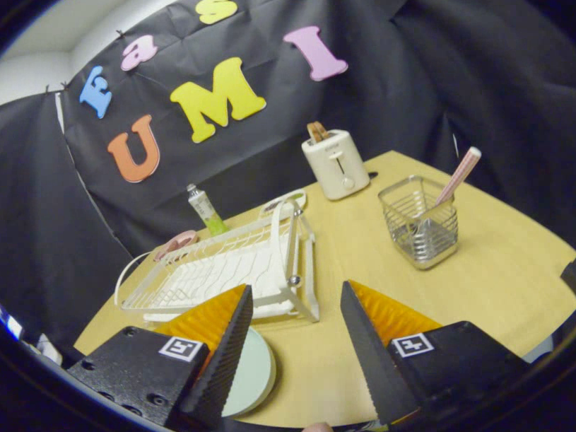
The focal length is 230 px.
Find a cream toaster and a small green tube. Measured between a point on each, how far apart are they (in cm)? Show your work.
Cream toaster: at (336, 163), depth ≈ 53.0 cm
Small green tube: at (205, 209), depth ≈ 68.2 cm
Offset across the image ≈ 40.6 cm
Depth offset = 68.2 − 53.0 = 15.2 cm
Straight-line distance = √(offset across the image² + depth offset²) = √(40.6² + 15.2²) = 43.4 cm
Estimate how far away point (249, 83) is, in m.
0.785
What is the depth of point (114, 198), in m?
0.904
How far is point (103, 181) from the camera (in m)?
0.865
